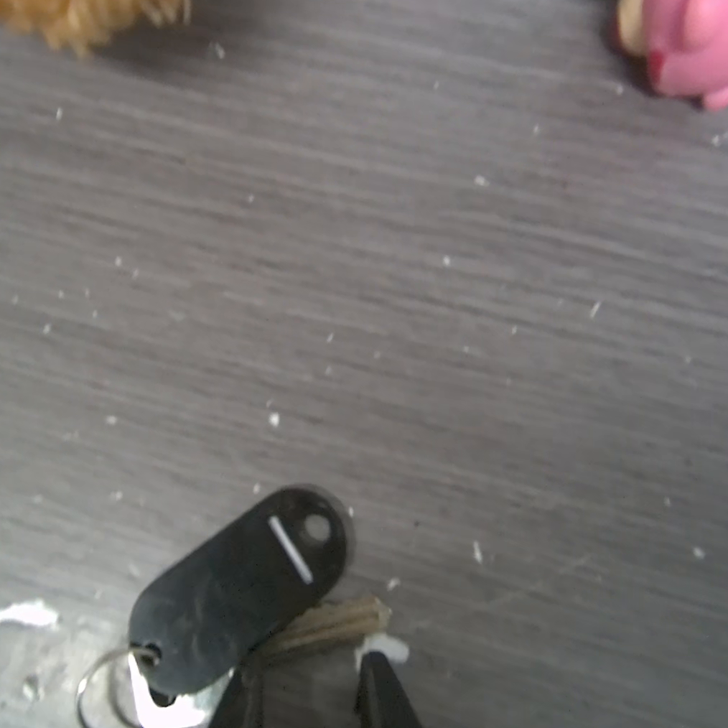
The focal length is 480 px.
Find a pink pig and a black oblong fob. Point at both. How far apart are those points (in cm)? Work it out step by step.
Pink pig: pixel (707, 22), depth ≈ 8.7 cm
Black oblong fob: pixel (271, 563), depth ≈ 9.6 cm
Offset in the image plane ≈ 12.4 cm
Depth offset = 9.6 - 8.7 = 0.9 cm
Total distance = √(offset in the image plane² + depth offset²) = √(12.4² + 0.9²) = 12.4 cm
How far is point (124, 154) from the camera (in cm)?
11.3
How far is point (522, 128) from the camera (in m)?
0.111
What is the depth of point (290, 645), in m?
0.098
